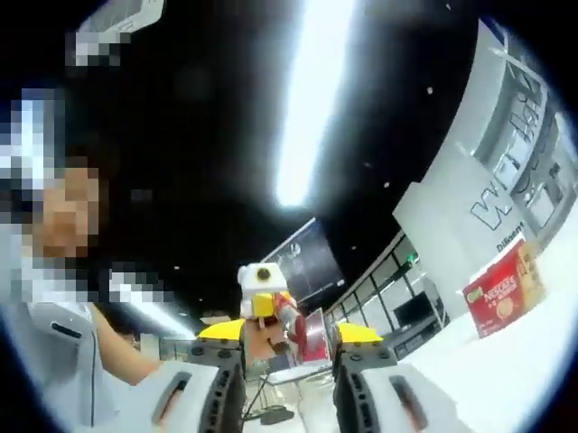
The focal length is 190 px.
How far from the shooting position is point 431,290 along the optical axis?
6.348ft

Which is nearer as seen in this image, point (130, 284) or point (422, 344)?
point (422, 344)

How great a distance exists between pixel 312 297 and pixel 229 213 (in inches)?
73.27

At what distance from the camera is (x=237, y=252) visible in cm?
294.1

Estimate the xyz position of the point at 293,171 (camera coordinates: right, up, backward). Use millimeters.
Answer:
(41, 638, -1892)

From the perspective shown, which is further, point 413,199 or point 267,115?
point 413,199

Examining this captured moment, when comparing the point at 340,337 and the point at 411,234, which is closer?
the point at 340,337

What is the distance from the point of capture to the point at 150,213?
2.02 meters

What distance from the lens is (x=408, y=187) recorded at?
2586 millimetres

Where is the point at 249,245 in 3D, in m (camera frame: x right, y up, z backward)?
(-0.619, -0.185, -2.897)

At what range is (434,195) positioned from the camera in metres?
2.15

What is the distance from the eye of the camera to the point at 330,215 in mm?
2780

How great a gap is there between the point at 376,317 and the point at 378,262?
58.33 inches

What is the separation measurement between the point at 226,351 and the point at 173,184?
7.564ft

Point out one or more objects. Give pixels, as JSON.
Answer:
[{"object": "box", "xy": [502, 290]}, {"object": "red coffee pouch", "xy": [305, 332]}]

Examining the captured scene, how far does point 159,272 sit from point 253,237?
1949 mm

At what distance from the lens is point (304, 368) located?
68.6 centimetres

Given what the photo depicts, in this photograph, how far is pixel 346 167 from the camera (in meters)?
2.20
